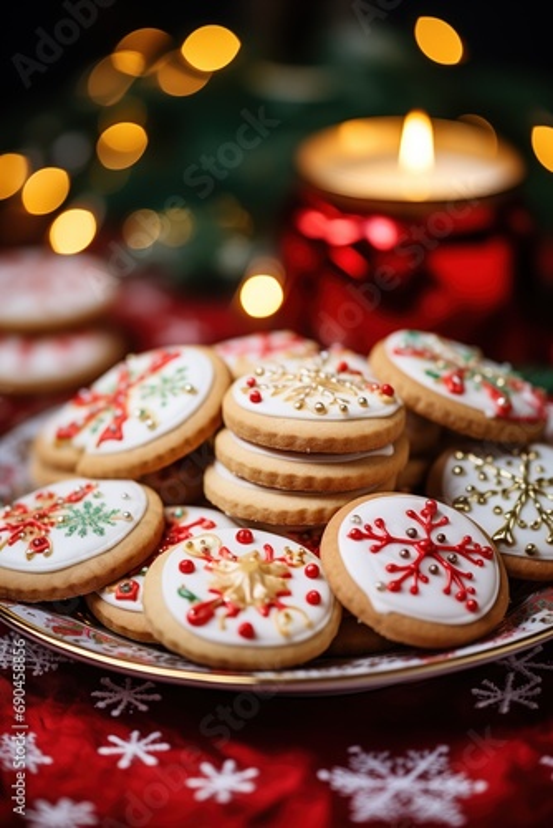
How far does the camera sit from the red icing snowflake? Tell me briefly.
=> 18.7in, roughly.
Please report how much more distance separates the camera from the red glass candle holder at (403, 245) than from the white icing on cookie at (247, 588). Answer in a sentence.
=> The red glass candle holder at (403, 245) sits 6.2in further back.
At what distance from the camera does the stack of cookies at (305, 441) appear? Tell me briefly.
=> 19.4in, roughly.
the lit candle vs the christmas cookie at (138, 414), which is further away
Answer in a sentence.
=> The lit candle is further away.
Can you tell how far the surface at (543, 199) is from the camera? Tell me briefly.
=> Maybe 29.9in.
